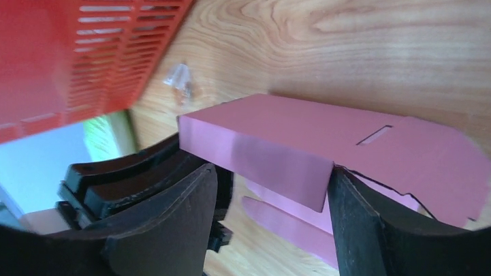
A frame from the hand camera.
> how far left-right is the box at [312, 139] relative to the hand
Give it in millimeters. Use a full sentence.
The left/right displacement of the box at [312, 139] relative to the tool tip is 27 mm to the right.
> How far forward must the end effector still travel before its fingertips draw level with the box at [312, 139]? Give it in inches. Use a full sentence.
The along-axis distance from the fingertips to the box at [312, 139] works out to 0.5 in.
